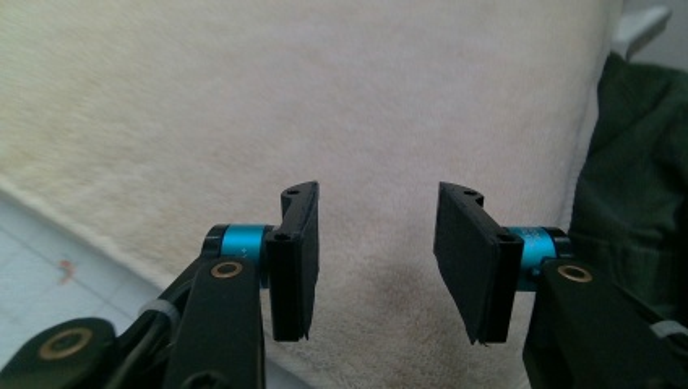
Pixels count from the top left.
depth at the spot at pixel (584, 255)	21.7 cm
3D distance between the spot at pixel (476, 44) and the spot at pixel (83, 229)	21.7 cm
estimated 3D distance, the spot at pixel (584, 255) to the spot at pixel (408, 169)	14.4 cm
